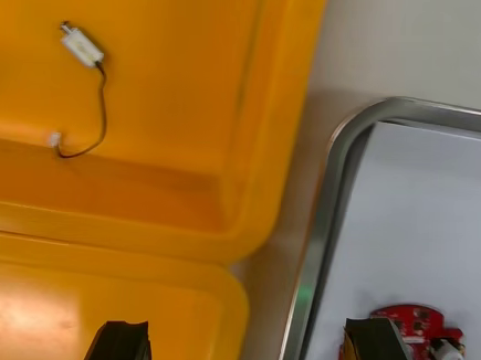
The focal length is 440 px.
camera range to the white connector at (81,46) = 23.0 centimeters.
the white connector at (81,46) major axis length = 2.9 centimeters.
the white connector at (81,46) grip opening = 1.1 centimeters.
